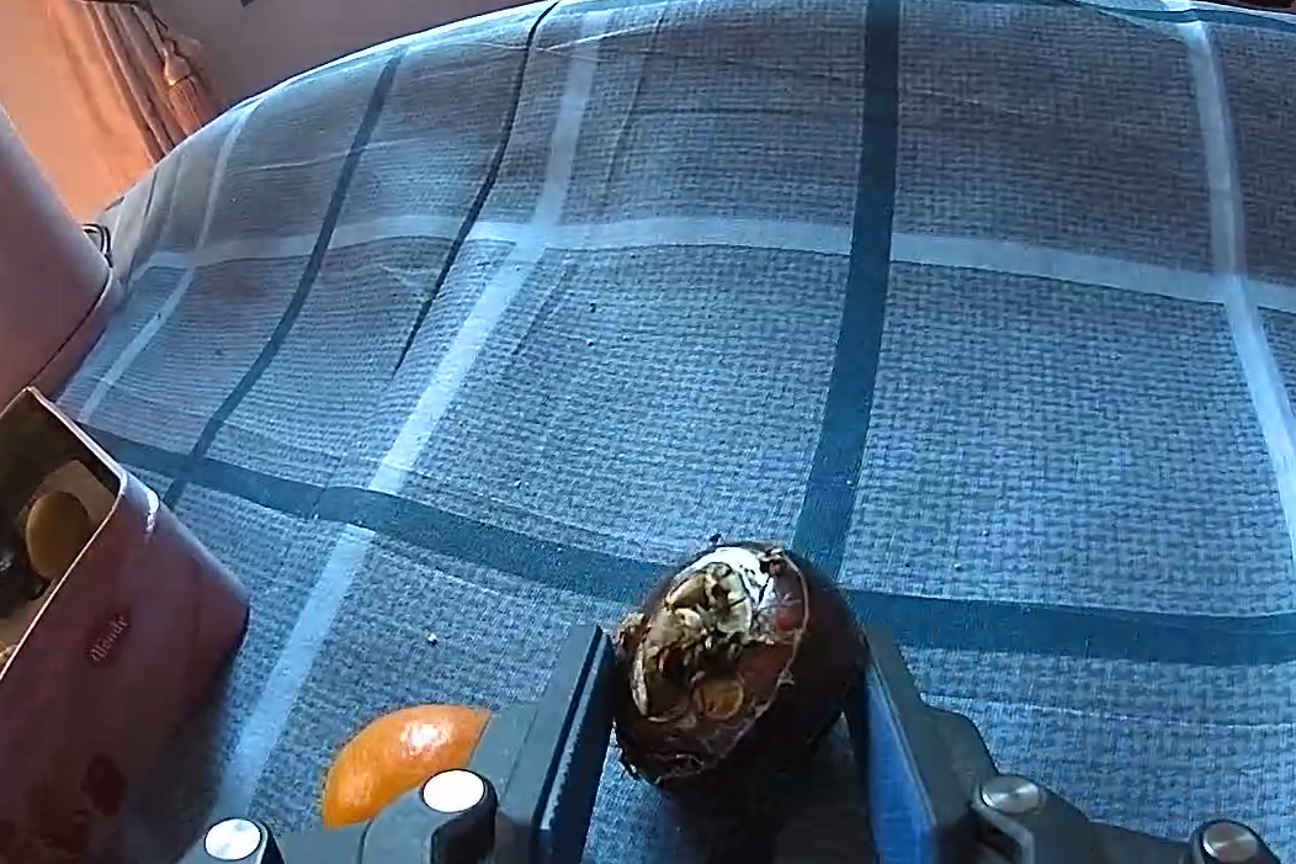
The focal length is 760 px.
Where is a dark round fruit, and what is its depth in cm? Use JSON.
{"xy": [747, 651], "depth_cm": 10.3}
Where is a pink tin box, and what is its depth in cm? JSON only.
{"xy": [116, 651], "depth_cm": 12.3}
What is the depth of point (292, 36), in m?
0.85
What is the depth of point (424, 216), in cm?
24.1
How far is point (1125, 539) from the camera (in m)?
0.14
